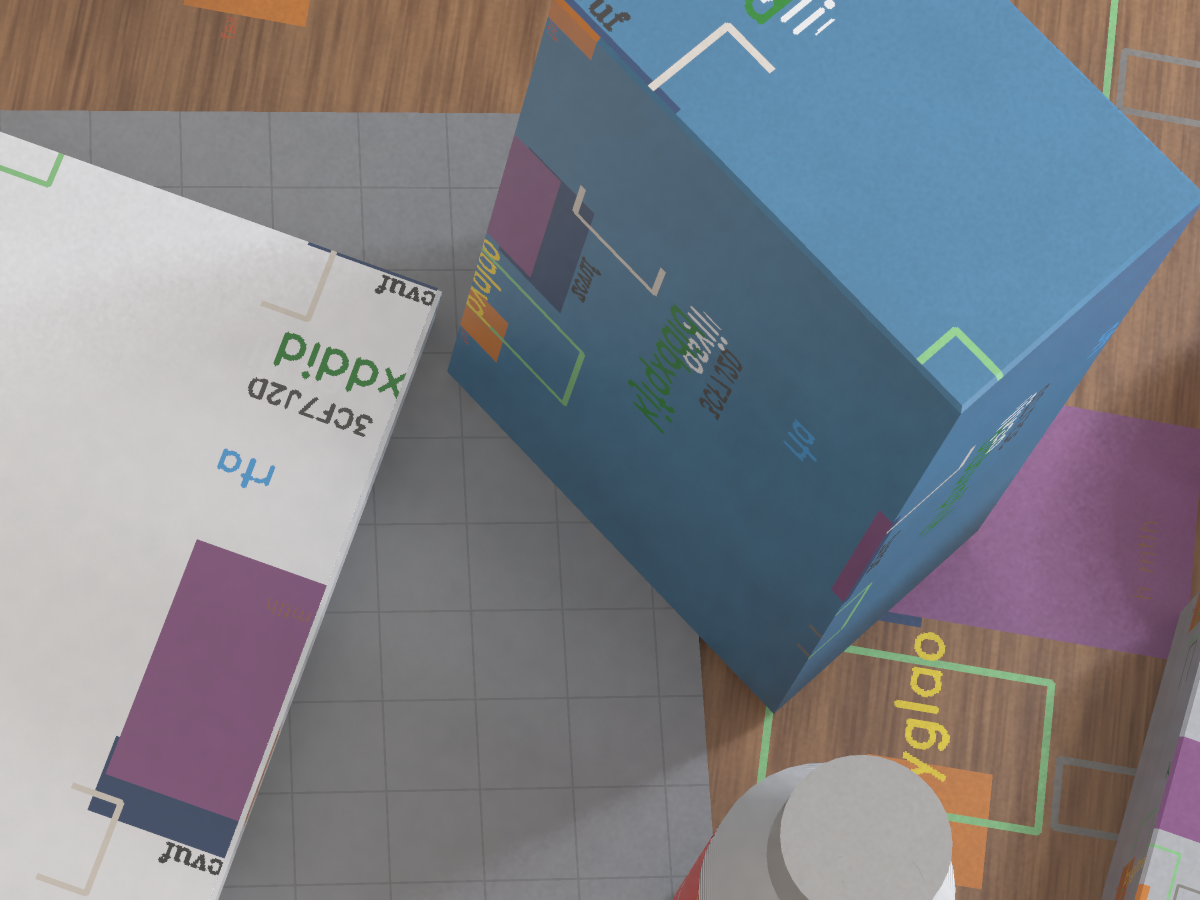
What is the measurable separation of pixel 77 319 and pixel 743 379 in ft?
0.515

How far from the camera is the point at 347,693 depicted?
2.584ft

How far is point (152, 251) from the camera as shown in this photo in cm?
79.9

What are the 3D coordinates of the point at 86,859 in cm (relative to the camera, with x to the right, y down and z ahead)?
(-9.6, 7.7, 75.4)

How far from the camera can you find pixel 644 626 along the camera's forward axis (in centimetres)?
80.1

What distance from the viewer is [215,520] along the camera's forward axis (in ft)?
2.562

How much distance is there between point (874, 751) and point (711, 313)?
14.1 centimetres

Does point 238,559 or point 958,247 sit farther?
point 238,559

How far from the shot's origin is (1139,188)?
66.1cm

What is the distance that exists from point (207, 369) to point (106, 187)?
1.71 inches

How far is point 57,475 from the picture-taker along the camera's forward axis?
2.558 ft

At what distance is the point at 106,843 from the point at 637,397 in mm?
130

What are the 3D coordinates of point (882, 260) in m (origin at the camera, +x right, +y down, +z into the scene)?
(0.046, -0.031, 0.650)

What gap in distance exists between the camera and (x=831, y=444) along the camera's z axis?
690 millimetres

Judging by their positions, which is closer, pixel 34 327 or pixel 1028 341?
pixel 1028 341

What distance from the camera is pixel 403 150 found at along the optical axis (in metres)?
0.830

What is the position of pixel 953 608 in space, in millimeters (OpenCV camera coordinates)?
(72, 32, 814)

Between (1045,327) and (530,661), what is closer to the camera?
(1045,327)

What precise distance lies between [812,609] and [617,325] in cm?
6.6

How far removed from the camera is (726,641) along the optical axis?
0.791m

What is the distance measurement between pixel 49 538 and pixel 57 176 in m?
0.076
